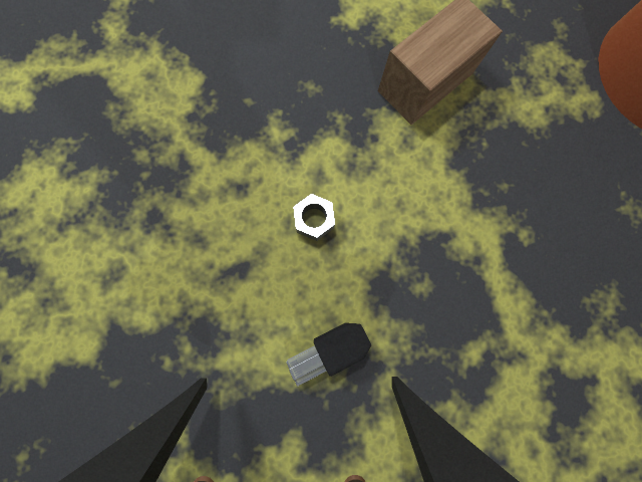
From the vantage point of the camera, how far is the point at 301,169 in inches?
7.09

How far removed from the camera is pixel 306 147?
18.2 cm

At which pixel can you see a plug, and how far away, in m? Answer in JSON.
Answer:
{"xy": [330, 352], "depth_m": 0.151}

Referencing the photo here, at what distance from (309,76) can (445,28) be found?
0.073 m

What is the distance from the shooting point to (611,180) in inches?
7.20

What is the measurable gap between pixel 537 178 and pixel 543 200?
1.3 cm

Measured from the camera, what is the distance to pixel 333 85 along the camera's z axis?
0.620 ft

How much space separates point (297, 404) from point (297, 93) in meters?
0.161

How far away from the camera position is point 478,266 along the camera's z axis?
173 mm

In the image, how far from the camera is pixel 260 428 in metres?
0.157

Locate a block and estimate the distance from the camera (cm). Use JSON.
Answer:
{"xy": [436, 58], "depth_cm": 15.8}

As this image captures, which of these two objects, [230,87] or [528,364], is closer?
[528,364]

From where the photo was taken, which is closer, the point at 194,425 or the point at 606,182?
the point at 194,425

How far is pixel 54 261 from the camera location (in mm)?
169

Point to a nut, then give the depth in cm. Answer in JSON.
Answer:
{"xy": [320, 206], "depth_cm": 16.9}

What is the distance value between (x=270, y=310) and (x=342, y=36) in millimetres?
159

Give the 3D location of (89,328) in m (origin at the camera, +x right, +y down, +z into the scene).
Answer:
(-0.112, 0.043, 0.163)

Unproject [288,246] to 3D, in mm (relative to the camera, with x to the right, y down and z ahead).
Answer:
(-17, 3, 173)

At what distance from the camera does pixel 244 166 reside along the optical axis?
0.589ft
